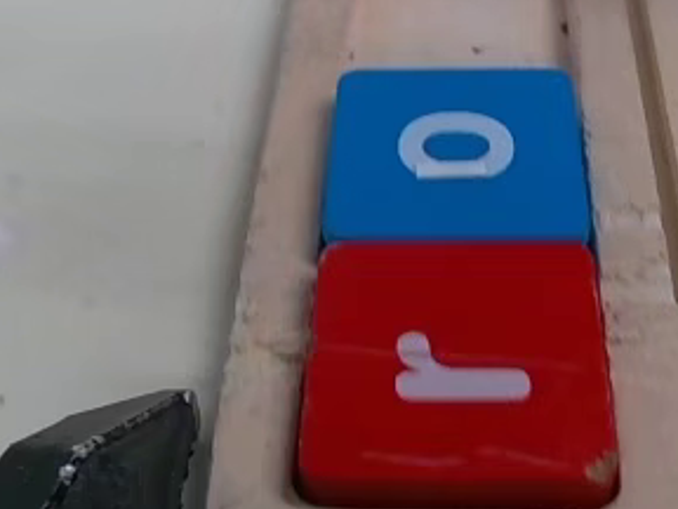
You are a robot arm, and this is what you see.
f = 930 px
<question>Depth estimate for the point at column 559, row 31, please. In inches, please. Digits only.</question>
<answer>5.5</answer>
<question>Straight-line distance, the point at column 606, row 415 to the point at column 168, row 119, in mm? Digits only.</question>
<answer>79</answer>
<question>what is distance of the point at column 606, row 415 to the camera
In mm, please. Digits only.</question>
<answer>87</answer>
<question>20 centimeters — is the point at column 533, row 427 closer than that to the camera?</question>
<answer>Yes.</answer>
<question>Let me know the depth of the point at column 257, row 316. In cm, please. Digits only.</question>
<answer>10.5</answer>
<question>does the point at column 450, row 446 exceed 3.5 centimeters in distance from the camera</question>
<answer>Yes.</answer>
